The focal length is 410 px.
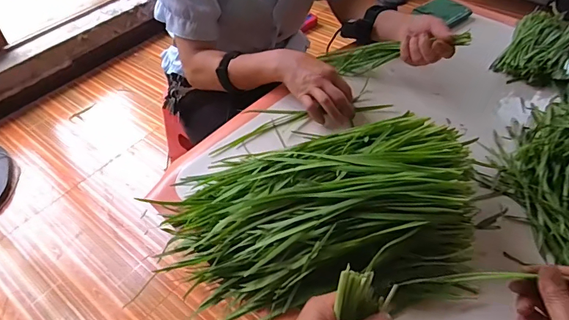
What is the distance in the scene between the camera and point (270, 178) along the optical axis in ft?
1.70

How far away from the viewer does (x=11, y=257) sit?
1.29 metres

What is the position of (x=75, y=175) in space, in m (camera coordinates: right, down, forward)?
(-0.818, 0.059, 1.560)

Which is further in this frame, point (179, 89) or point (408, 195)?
point (179, 89)

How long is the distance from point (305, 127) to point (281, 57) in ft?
0.41

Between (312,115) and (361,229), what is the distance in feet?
0.83

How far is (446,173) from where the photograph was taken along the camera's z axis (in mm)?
473

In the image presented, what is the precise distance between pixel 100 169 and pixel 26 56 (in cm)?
70.7

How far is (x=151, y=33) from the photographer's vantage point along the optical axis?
7.237 ft

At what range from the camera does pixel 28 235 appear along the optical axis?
4.409 ft

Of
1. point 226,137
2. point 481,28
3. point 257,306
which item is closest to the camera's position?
point 257,306

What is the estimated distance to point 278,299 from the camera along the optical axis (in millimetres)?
457

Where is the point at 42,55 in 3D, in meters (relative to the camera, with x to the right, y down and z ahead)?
(-1.120, -0.482, 1.829)

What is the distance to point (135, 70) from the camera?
2.06m

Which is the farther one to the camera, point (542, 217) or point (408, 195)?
point (542, 217)

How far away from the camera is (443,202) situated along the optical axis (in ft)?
1.52

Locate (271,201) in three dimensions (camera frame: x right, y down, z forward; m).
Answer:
(-0.016, 0.050, 0.493)

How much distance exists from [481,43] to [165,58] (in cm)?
67.5

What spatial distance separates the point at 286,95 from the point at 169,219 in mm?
294

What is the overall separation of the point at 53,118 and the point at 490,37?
1714 millimetres

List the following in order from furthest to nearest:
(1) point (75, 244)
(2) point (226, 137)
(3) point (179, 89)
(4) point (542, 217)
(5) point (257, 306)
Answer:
(1) point (75, 244), (3) point (179, 89), (2) point (226, 137), (4) point (542, 217), (5) point (257, 306)

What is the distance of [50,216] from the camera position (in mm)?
1395

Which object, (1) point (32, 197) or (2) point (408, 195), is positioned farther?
(1) point (32, 197)
